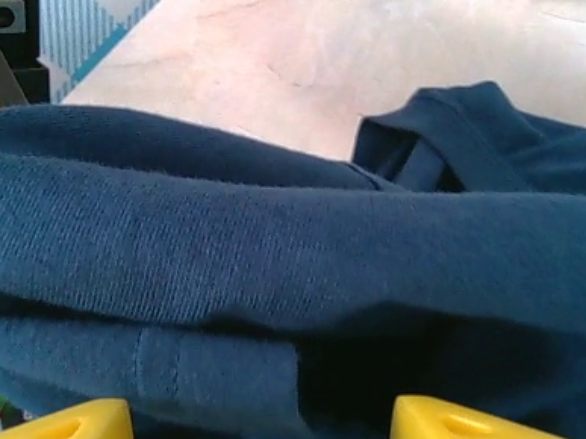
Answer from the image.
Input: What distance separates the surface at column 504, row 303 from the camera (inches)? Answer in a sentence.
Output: From the lens, the surface at column 504, row 303 is about 3.9 inches away.
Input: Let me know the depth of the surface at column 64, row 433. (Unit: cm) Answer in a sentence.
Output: The estimated depth of the surface at column 64, row 433 from the camera is 7.9 centimetres.
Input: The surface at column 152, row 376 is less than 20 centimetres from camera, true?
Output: Yep.
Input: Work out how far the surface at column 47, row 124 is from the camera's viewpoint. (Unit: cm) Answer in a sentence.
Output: The estimated depth of the surface at column 47, row 124 from the camera is 10.0 centimetres.
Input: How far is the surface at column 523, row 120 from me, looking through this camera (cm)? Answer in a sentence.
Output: Relative to the camera, the surface at column 523, row 120 sits at a depth of 30.1 centimetres.
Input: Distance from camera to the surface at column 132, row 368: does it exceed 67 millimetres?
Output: Yep.
